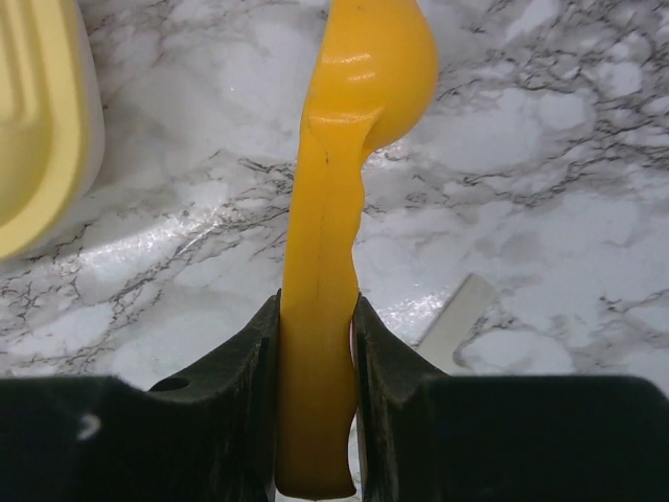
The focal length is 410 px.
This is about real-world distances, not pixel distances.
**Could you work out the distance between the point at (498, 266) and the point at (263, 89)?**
193mm

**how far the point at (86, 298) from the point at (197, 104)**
148mm

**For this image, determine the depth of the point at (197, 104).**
258mm

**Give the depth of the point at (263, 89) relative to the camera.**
258mm

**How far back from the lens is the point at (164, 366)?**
279mm

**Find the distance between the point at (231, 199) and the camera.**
266mm

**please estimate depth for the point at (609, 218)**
277mm

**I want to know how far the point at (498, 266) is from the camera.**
278mm

